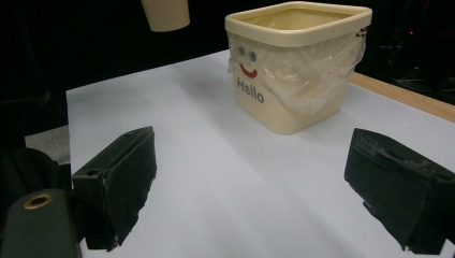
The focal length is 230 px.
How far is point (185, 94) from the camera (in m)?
0.475
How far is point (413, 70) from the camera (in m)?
1.673
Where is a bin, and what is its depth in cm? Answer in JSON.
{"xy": [297, 40], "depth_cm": 26.0}
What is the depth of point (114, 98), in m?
0.484
